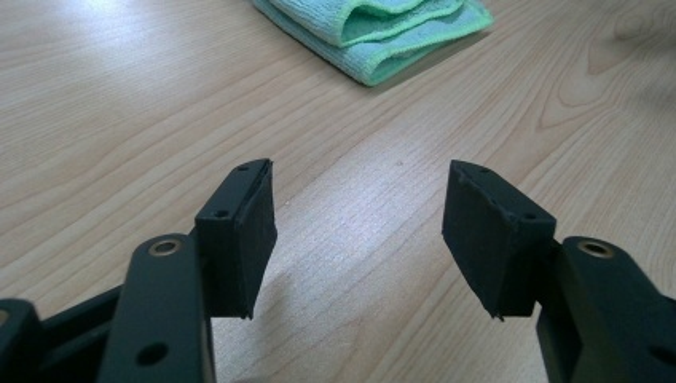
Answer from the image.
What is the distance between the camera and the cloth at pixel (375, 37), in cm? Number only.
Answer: 18.8
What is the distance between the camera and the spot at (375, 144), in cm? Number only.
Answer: 16.5
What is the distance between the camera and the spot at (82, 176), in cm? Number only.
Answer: 14.4
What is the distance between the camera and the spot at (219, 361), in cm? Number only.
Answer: 10.9
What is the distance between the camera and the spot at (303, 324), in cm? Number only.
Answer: 11.7
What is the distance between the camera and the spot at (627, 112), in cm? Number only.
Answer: 19.3
